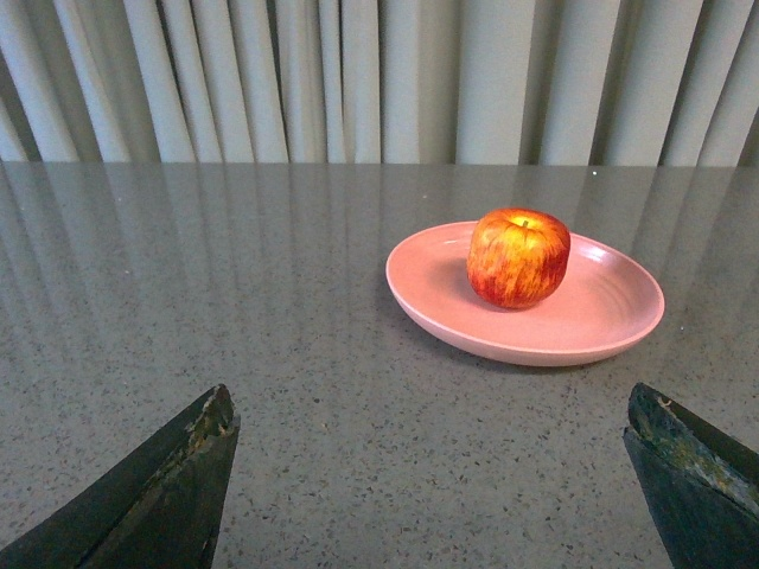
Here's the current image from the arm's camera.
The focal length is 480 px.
**Question:** Would tapping the plate seen at x=607, y=305 from the right move it closer to the middle of the image?
**Answer:** yes

**Question:** The apple sits toward which compass direction, west or east, if this photo was taken with the camera level and looking south?
**Answer:** west

